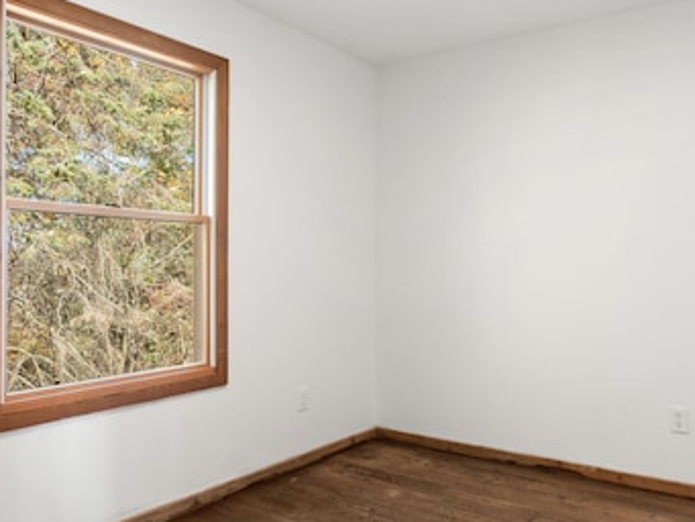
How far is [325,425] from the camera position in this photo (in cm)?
395

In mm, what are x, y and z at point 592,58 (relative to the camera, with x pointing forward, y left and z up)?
(3350, -1461, 1204)

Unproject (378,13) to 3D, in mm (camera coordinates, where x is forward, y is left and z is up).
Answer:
(3495, -201, 1449)

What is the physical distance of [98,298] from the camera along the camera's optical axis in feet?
9.60

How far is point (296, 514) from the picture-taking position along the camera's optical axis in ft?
9.79

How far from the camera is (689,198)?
2986mm

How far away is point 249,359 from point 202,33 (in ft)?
5.85

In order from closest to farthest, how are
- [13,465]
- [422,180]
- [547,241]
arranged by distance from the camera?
[13,465], [547,241], [422,180]

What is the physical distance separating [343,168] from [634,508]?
275cm

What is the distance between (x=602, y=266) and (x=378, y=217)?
5.62 ft

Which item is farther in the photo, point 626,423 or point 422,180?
point 422,180

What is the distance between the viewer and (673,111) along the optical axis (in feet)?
9.99

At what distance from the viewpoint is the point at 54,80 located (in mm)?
2783

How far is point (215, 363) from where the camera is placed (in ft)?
10.8

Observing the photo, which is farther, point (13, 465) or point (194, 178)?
point (194, 178)

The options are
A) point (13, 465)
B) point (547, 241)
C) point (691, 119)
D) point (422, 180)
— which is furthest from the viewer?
point (422, 180)

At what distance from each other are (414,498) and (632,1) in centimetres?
298

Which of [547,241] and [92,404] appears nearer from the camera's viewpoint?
[92,404]

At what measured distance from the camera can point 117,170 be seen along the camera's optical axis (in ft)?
9.79

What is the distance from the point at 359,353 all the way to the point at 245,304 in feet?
3.69

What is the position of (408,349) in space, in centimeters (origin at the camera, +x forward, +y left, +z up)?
(419, -46, -64)

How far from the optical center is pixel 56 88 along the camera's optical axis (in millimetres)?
2787

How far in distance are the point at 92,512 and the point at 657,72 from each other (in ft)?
11.8
